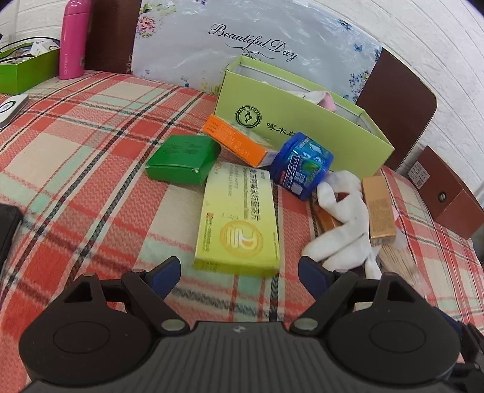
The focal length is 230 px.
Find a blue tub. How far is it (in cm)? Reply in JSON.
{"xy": [302, 165], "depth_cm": 23.8}
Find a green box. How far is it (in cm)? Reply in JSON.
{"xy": [184, 159], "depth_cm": 20.3}
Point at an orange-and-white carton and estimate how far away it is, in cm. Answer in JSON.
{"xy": [239, 142], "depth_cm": 19.7}
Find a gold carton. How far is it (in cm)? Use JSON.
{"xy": [378, 212], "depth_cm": 21.5}
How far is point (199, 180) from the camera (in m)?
0.199
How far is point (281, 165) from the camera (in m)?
0.253
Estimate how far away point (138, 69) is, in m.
0.388
